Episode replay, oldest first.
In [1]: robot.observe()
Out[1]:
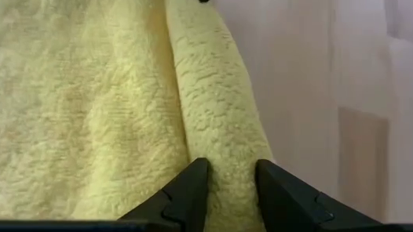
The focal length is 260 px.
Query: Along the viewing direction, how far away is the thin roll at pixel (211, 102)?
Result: About 10.6 centimeters
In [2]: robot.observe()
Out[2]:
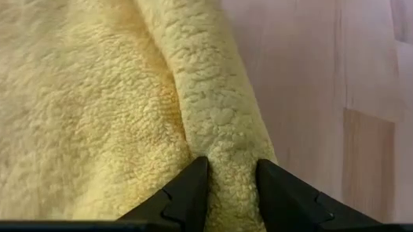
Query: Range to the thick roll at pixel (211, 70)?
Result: About 10.6 centimeters
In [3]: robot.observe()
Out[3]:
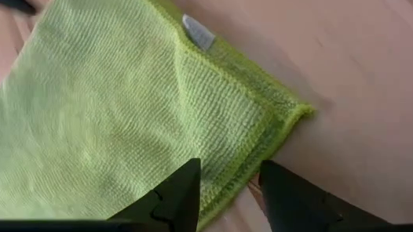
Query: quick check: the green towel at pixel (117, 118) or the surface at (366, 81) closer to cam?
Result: The surface at (366, 81)
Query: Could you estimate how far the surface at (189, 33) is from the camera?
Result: About 12.0 centimeters
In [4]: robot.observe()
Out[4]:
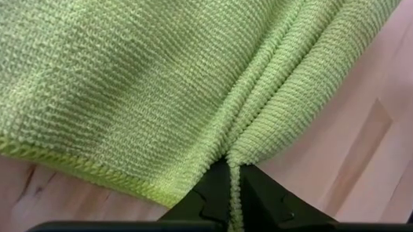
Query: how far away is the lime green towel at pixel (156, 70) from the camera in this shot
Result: About 9.5 centimeters
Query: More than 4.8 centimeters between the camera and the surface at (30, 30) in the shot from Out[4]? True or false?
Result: True
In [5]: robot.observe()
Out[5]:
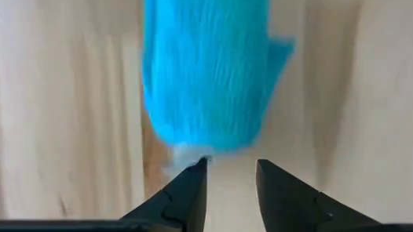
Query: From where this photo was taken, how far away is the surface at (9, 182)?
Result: About 14.4 centimeters
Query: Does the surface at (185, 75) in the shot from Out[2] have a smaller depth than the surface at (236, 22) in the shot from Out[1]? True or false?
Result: True
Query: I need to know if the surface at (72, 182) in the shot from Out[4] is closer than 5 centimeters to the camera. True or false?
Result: False
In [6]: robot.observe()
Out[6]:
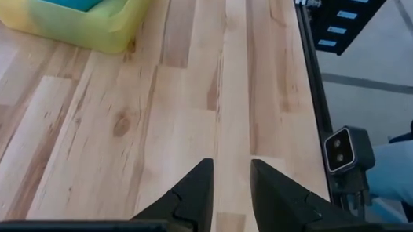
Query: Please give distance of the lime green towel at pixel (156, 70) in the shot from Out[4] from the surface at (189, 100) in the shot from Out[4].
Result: About 1.7 centimeters
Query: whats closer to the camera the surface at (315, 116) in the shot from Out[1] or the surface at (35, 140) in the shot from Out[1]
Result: The surface at (35, 140) in the shot from Out[1]
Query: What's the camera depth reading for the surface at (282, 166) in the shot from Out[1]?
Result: About 11.6 centimeters
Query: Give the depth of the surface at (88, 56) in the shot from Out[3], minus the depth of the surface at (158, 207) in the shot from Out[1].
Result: 8.2 centimeters
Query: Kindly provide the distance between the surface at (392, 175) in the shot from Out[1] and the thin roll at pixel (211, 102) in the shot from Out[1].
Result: About 9.9 centimeters
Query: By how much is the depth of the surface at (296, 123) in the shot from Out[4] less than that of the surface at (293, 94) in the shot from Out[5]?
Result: 3.5 centimeters
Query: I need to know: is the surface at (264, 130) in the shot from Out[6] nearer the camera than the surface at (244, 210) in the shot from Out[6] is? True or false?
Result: False
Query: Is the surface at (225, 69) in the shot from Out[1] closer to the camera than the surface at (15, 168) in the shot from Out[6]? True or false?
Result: True
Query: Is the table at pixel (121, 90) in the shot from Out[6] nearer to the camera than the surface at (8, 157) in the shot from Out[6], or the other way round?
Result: The surface at (8, 157) in the shot from Out[6]
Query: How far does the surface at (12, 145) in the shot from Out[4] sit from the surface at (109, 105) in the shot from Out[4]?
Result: About 3.0 centimeters
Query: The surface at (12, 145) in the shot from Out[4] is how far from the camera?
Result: About 7.5 centimeters
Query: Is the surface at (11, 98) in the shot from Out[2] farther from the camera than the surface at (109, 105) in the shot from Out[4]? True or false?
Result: True
